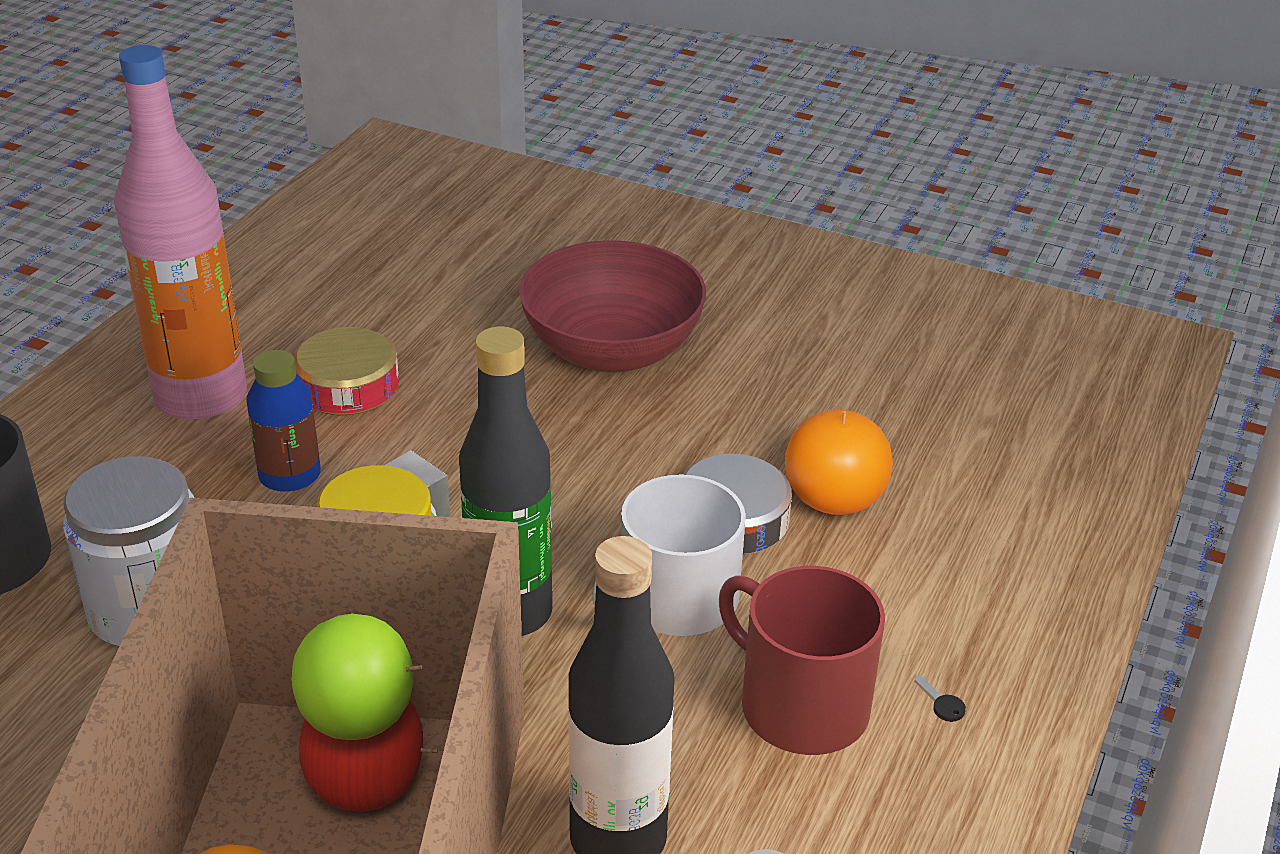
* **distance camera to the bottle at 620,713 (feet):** 3.0
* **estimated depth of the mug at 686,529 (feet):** 3.9
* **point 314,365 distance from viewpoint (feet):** 4.4
